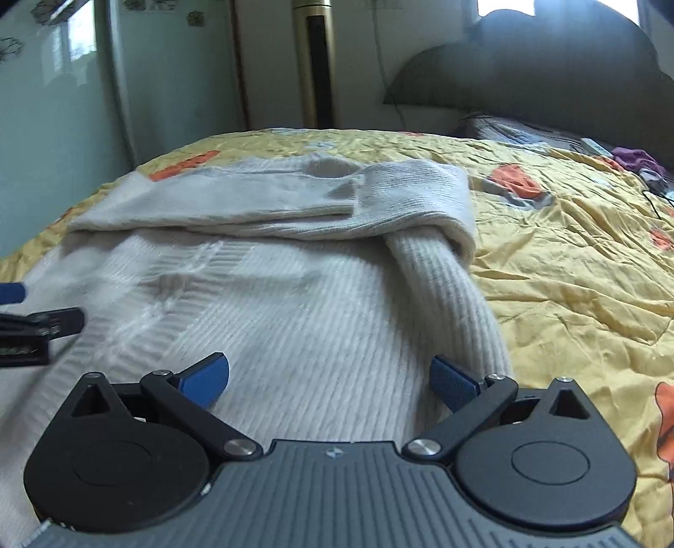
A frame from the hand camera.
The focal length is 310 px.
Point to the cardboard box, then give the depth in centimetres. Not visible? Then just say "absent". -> absent
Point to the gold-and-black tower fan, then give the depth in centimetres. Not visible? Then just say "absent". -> <316, 63>, 86.7 cm
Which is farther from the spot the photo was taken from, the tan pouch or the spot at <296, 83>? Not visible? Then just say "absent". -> absent
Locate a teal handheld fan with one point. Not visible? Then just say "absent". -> absent
